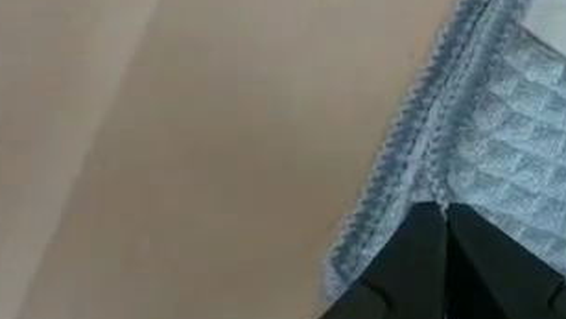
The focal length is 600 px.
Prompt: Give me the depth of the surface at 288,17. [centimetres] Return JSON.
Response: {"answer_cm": 10.8}

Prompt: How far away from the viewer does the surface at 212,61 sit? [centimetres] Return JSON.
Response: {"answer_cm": 10.6}

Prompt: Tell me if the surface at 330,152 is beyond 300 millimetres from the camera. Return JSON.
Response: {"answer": false}

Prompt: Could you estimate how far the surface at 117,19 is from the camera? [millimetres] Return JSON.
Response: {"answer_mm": 103}

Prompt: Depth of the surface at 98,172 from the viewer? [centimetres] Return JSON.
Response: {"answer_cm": 10.5}

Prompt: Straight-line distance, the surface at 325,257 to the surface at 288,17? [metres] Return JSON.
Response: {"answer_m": 0.045}

